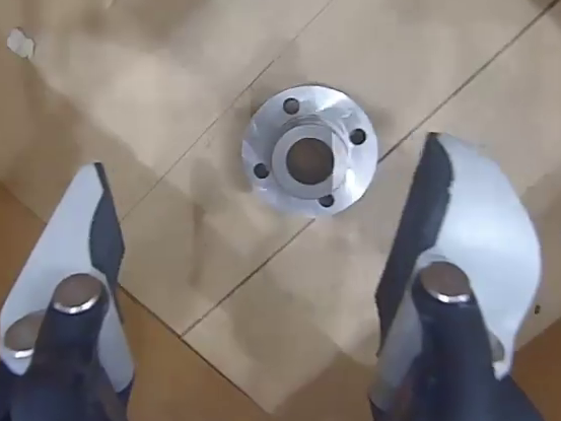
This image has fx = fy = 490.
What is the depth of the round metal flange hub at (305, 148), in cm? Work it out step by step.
True size ≈ 5.5 cm
Edge pixels: (243, 139), (376, 160)
Size in pixels = √((376 - 243)² + (160 - 139)²) = 135 px
Depth = focal length · true size / size in pixels = 490 · 5.5 / 135 = 20.0 cm
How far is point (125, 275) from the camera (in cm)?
22.7
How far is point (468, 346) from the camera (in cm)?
7.6
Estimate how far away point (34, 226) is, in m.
0.217
